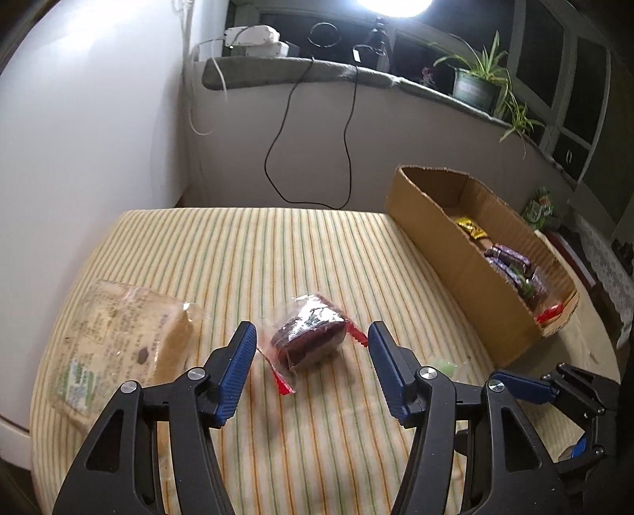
**Identify the one closer to the camera: the spot at pixel 408,79 or the spot at pixel 495,327.**
the spot at pixel 495,327

**quick check: the spot at pixel 147,319 or the spot at pixel 457,339 closer to cam?**
the spot at pixel 147,319

**Work out how far the spot at pixel 231,113 is from the camera's viewpoint. (Unit: m)**
0.433 m

**what depth is the spot at pixel 218,86 at
(Unit: m)**
0.387 m

**The spot at pixel 457,339 to the spot at pixel 408,79, how far in m?**
1.316 m

**Need depth of the spot at pixel 346,71 from the camera. (Unit: m)**
0.393 m

